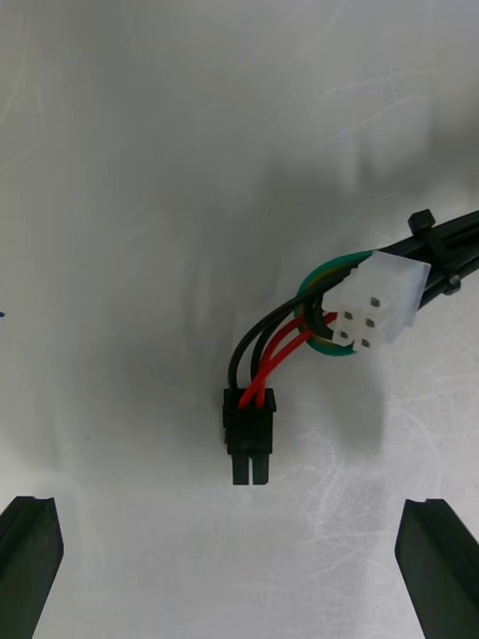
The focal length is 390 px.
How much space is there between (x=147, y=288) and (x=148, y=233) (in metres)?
0.014

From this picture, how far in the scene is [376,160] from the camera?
0.329 ft

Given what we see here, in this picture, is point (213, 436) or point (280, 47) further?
point (213, 436)

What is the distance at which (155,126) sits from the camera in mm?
96

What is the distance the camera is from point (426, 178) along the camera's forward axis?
102 millimetres

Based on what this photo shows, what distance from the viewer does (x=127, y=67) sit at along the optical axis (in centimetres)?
9.3

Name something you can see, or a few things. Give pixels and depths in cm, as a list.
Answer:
- white square block (375,310): 7.2 cm
- small ribbed black plug (247,443): 10.6 cm
- matte pale table (120,199): 10.0 cm

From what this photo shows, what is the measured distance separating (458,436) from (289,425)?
0.053 m

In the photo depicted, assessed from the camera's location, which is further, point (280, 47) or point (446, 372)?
point (446, 372)

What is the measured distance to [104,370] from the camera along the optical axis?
0.363ft

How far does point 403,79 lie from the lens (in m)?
0.096

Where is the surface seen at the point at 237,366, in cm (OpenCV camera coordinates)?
(0.1, 1.3, 10.8)

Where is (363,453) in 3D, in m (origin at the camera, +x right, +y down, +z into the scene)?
(0.040, 0.041, 0.121)

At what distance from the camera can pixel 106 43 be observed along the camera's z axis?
0.091 meters

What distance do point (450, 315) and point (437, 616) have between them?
0.241ft

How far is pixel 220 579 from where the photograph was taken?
13.0 centimetres

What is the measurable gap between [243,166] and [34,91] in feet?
0.174
